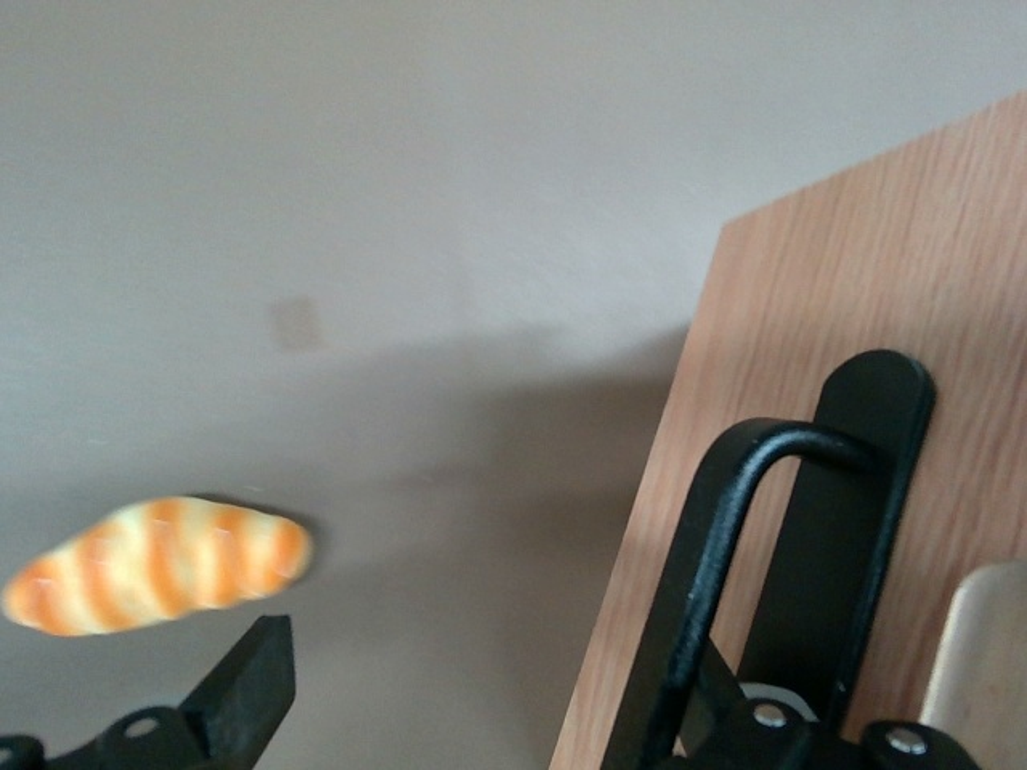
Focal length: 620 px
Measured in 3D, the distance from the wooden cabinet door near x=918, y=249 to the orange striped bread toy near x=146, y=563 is 33.7cm.
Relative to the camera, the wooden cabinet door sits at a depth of 16.2cm.
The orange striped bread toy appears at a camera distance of 29.8cm.
